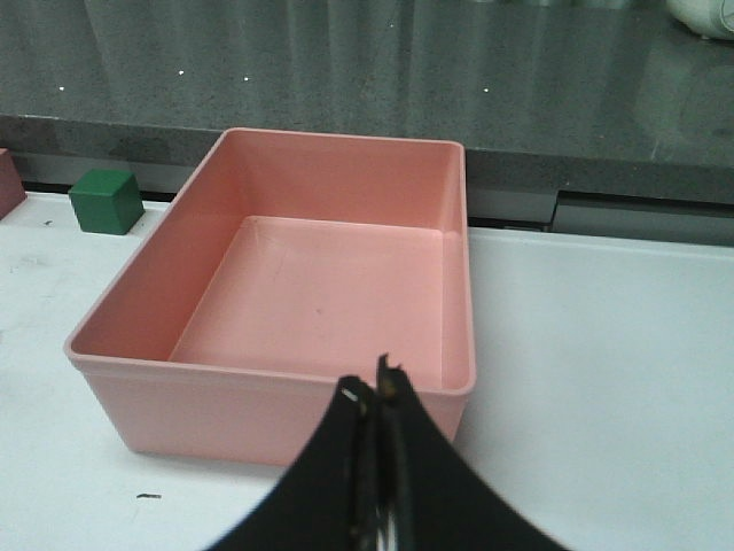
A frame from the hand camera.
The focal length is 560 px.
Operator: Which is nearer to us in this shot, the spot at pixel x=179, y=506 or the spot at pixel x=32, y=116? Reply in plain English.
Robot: For the spot at pixel x=179, y=506 versus the spot at pixel x=32, y=116, closer to the camera is the spot at pixel x=179, y=506.
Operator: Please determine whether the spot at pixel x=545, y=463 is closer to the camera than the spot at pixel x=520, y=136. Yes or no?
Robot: yes
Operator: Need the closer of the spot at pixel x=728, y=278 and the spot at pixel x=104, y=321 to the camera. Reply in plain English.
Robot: In this photo, of the spot at pixel x=728, y=278 and the spot at pixel x=104, y=321, the one closer to the camera is the spot at pixel x=104, y=321.
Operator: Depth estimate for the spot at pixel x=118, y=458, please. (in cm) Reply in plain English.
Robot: The spot at pixel x=118, y=458 appears at a camera distance of 39.3 centimeters.
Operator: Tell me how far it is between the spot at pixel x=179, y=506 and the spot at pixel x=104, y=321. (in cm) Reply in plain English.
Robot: Measured point to point, the spot at pixel x=179, y=506 and the spot at pixel x=104, y=321 are 12.9 centimeters apart.
